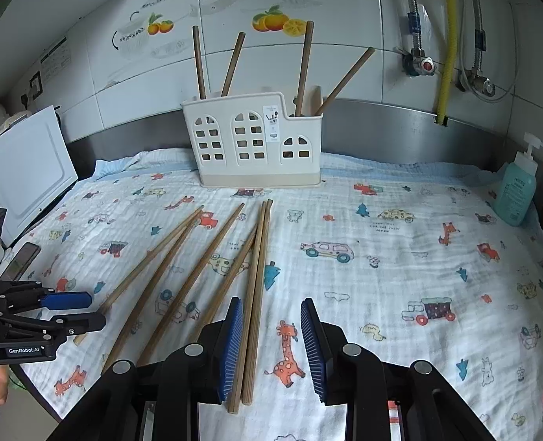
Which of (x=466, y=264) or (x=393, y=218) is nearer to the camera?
(x=466, y=264)

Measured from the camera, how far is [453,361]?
0.422ft

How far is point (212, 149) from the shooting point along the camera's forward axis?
1.110 ft

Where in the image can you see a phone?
[20,260]

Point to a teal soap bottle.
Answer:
(514, 189)

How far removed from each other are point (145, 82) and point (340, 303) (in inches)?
22.22

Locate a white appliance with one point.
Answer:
(22, 174)

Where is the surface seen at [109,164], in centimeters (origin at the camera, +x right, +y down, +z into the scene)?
(-40.7, -15.4, 50.6)

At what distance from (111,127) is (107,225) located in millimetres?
334

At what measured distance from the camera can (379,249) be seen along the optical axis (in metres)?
0.242

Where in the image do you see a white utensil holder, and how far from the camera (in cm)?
(254, 146), 32.4 cm

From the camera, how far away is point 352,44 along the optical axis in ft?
1.087

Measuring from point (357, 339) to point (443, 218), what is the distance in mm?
225

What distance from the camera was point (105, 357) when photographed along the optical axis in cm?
15.4

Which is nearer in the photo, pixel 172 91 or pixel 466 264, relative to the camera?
pixel 466 264

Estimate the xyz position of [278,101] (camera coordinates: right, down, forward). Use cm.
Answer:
(0.9, -15.0, 27.8)

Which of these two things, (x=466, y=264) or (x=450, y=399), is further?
(x=466, y=264)

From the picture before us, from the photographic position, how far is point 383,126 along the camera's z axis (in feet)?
1.278

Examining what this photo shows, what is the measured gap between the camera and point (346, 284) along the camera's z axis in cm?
21.0

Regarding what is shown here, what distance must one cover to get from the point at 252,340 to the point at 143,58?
1.873 ft

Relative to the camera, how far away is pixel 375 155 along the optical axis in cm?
42.5
